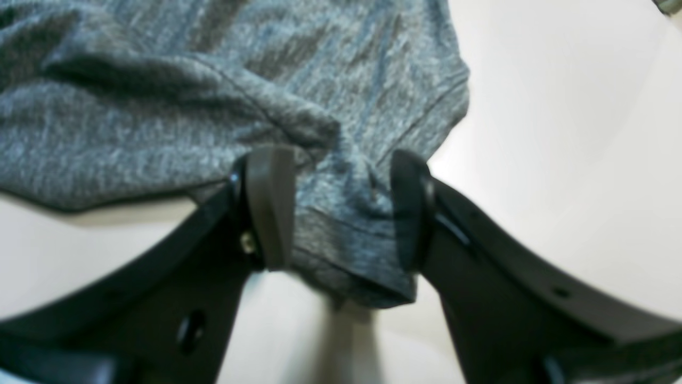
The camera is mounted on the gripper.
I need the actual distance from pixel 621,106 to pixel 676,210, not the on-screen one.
about 8 centimetres
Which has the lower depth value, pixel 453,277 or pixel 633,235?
pixel 453,277
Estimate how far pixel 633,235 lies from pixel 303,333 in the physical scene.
about 20 centimetres
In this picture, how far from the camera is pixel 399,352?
about 14 centimetres
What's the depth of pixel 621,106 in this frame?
about 20 centimetres
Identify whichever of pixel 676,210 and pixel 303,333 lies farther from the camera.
pixel 676,210
